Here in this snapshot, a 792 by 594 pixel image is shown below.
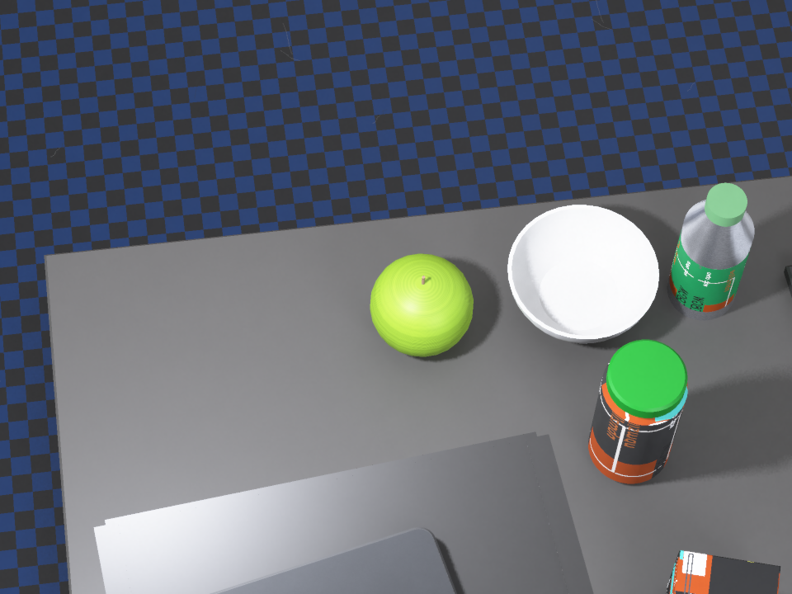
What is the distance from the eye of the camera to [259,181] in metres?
2.907

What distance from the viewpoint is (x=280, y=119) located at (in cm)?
294.7

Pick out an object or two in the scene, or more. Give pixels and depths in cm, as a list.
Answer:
- bottle [711,254]: 180.7 cm
- bowl [582,273]: 191.1 cm

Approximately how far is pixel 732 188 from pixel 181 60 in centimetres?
131.9

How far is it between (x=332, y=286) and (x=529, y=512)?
19.42 inches

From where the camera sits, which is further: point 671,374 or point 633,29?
point 633,29

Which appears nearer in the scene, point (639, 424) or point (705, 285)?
point (639, 424)

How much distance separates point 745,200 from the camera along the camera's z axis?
178.2cm

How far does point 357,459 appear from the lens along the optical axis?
1.840 m

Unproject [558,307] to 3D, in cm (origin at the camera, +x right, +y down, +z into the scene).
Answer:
(12.8, 0.8, 189.7)

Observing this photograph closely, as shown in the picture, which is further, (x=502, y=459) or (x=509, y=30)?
(x=509, y=30)

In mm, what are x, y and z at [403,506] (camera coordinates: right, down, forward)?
(4, 126, 1451)

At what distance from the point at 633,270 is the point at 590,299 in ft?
0.133

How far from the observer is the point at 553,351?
1885mm

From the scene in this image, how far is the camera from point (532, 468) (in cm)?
146.4

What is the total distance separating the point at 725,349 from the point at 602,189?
1037mm

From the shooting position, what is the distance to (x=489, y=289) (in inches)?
75.12

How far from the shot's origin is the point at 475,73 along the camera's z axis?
2.982 m
